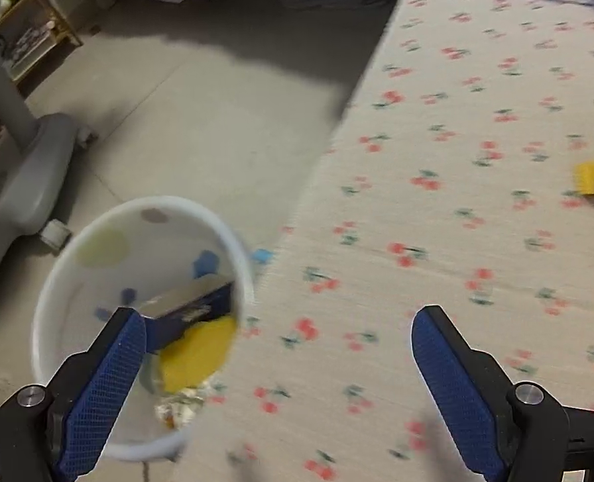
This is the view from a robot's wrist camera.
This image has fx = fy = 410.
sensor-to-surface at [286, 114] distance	73 centimeters
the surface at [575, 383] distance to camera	15 centimeters
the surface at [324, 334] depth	20 centimeters
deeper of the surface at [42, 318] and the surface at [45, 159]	the surface at [45, 159]
